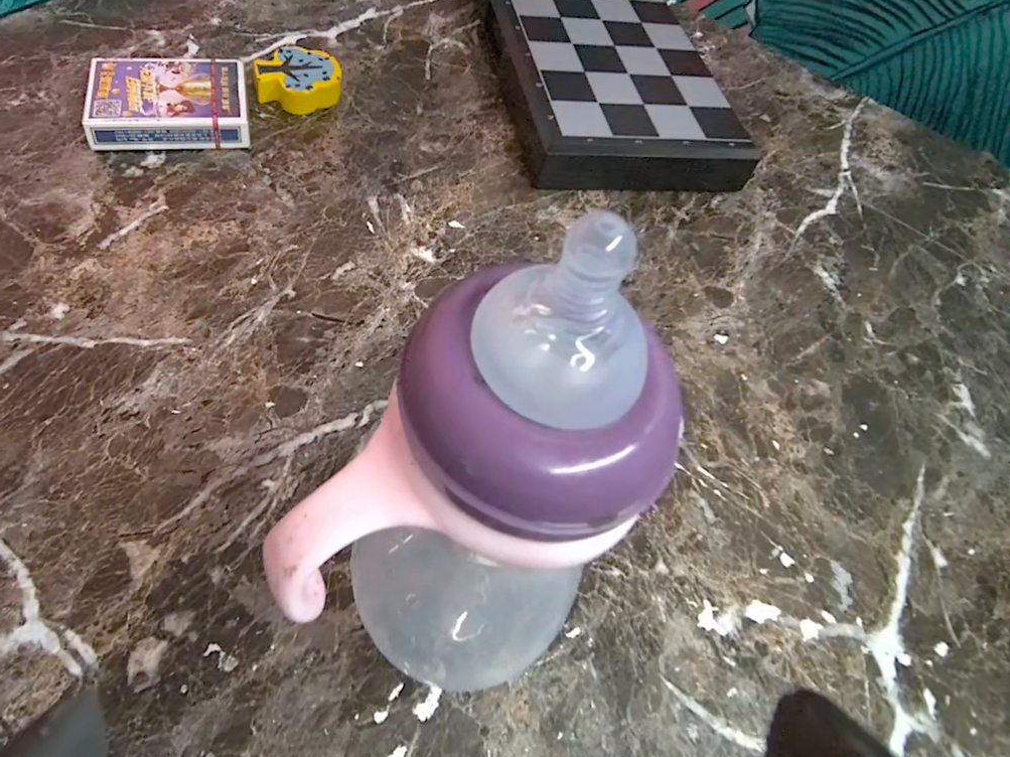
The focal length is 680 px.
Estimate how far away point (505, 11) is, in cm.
48.6
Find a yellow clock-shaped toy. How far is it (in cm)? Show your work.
Location: (299, 78)
Opposite edges: (256, 86), (341, 72)
Size in pixels = sqrt((341 - 256)^2 + (86 - 72)^2) = 86 px
Real size ≈ 5.4 cm
Depth = focal length * real size / size in pixels = 680 * 5.4 / 86 = 42.7 cm
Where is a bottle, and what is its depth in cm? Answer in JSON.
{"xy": [521, 451], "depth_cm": 13.7}
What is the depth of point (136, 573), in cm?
25.6
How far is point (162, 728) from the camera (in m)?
0.229
